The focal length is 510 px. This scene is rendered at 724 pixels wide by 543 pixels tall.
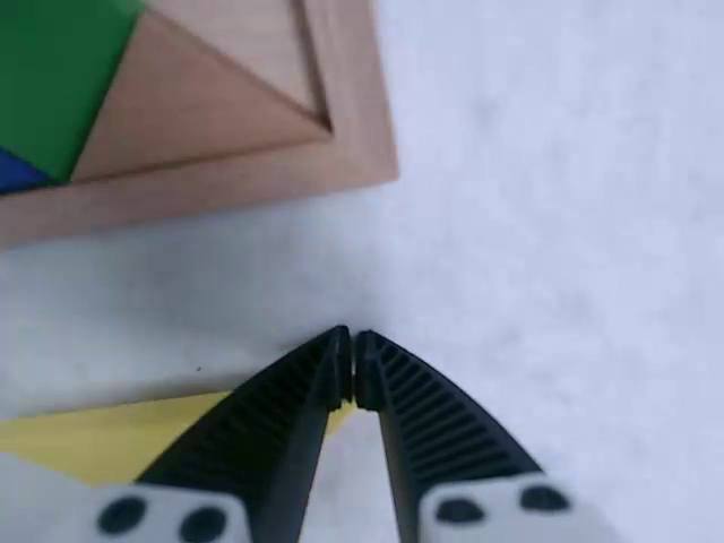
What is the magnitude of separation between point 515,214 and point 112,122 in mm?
92

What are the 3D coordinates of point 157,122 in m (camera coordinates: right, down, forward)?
(-0.046, -0.032, 0.109)

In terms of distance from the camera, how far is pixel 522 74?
10.5 cm

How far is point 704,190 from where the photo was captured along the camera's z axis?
11.6 centimetres

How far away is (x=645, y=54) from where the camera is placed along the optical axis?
101mm

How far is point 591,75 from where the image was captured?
10.3 centimetres

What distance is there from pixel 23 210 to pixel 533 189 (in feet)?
0.385

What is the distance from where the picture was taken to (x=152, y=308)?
13.9 centimetres

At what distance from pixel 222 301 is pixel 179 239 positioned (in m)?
0.020

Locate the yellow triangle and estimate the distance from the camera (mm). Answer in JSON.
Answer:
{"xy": [101, 437], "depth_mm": 146}

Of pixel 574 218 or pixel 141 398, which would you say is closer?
pixel 574 218

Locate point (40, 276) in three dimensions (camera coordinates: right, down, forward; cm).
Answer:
(-8.8, 0.1, 13.5)

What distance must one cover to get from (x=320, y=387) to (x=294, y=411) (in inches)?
0.45

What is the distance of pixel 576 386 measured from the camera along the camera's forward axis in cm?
14.4

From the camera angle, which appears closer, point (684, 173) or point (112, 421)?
point (684, 173)

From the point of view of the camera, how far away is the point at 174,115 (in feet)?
0.353

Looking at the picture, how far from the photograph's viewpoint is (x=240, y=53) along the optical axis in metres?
0.103
